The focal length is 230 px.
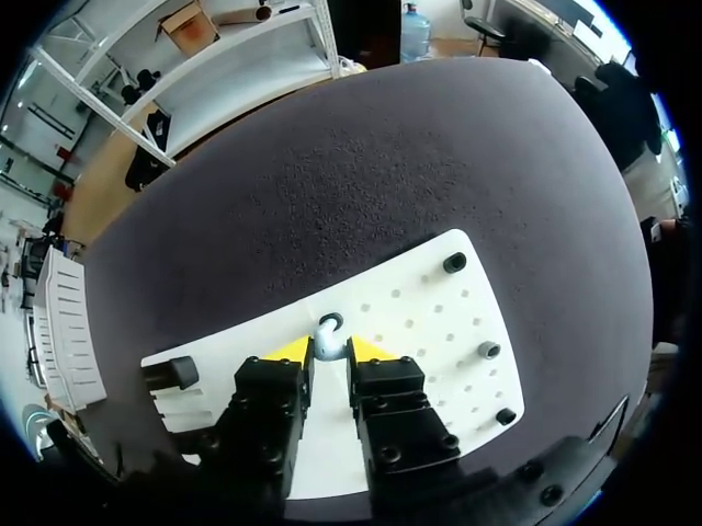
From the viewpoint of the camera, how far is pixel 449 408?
0.112m

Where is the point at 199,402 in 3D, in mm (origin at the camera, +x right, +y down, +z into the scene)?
(-110, 117, 132)

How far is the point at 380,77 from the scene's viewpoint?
181 mm

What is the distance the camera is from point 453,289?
5.06 inches

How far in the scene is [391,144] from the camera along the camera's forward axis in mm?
161

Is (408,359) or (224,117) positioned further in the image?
(224,117)

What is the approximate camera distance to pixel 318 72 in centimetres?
96.8

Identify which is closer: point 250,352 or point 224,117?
point 250,352

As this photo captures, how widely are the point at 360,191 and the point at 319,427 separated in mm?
163

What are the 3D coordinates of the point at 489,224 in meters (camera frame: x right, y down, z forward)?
(0.108, -0.022, 0.139)

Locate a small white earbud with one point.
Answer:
[327,326]

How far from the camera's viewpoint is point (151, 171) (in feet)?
3.435

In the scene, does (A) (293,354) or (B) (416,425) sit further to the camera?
(A) (293,354)

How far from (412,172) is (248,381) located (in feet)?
0.524

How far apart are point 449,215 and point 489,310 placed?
70 mm

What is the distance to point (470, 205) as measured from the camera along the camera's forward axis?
0.470 ft

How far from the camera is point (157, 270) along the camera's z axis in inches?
6.65

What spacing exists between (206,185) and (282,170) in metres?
0.075
